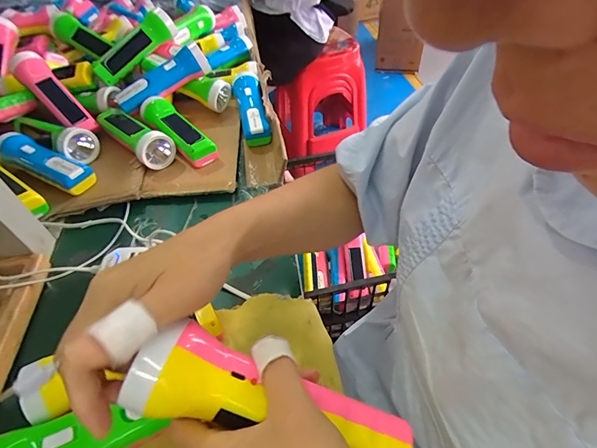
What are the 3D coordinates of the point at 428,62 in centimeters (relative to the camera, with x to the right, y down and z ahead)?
(80.2, -99.4, 213.3)

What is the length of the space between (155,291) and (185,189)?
0.337 m

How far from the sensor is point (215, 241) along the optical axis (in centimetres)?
22.1

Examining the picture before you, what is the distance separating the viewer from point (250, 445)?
16.8cm

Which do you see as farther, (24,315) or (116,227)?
(116,227)

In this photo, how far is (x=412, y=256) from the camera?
10.27 inches

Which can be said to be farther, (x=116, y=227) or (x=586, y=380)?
(x=116, y=227)

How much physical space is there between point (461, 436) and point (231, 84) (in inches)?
23.60

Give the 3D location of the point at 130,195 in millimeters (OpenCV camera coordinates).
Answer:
(-229, -39, 473)

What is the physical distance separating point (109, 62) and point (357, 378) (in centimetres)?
64.9

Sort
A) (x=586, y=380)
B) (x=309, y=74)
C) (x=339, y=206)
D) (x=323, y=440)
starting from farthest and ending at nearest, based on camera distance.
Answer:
(x=309, y=74) > (x=339, y=206) > (x=323, y=440) > (x=586, y=380)

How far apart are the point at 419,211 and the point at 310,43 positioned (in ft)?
3.997

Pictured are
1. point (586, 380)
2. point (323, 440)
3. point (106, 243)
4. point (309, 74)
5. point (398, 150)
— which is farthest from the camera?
point (309, 74)

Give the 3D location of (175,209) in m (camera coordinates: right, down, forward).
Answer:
(-0.169, -0.019, 0.475)

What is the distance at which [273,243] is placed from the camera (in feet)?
0.909

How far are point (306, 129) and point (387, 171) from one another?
4.011 feet

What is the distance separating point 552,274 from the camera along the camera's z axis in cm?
13.6

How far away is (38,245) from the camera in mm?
406

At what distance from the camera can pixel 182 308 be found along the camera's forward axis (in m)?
0.183

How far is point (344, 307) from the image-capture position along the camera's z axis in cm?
70.0

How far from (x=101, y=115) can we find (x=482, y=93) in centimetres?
56.2

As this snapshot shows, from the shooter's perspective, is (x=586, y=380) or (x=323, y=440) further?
(x=323, y=440)

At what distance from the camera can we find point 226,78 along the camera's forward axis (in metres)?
0.631
